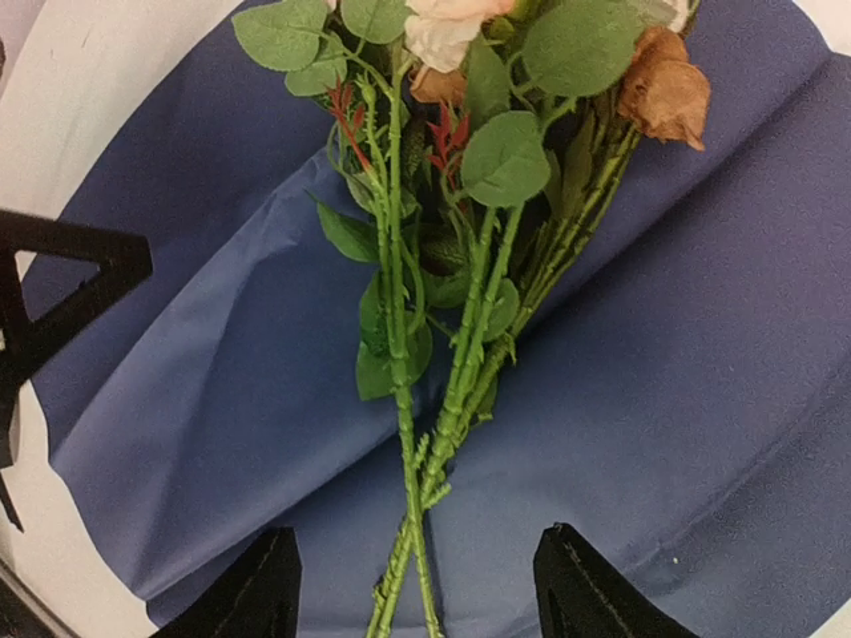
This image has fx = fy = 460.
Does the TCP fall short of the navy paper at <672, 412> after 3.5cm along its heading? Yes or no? Yes.
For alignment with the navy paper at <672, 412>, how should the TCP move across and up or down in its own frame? 11.1cm to the right, then 2.8cm down.
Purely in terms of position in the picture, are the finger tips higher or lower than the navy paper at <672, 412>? Lower.
